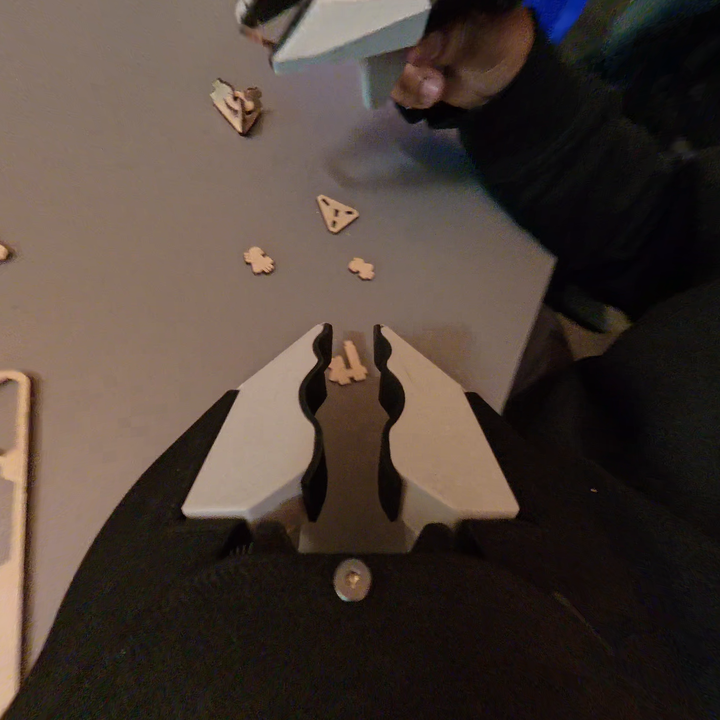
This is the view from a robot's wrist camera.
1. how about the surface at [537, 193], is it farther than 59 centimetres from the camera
no
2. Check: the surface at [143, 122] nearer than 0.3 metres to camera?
yes
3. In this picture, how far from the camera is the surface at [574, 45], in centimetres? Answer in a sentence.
From the viewpoint of this photo, the surface at [574, 45] is 192.1 centimetres away.
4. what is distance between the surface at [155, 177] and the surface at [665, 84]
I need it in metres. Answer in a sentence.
The surface at [665, 84] lies at a distance from the surface at [155, 177] of about 2.401 metres.
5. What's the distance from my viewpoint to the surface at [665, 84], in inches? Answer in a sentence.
The range from the camera to the surface at [665, 84] is 60.8 inches.
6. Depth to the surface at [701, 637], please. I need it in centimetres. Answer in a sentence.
In camera coordinates, the surface at [701, 637] has a depth of 13.7 centimetres.
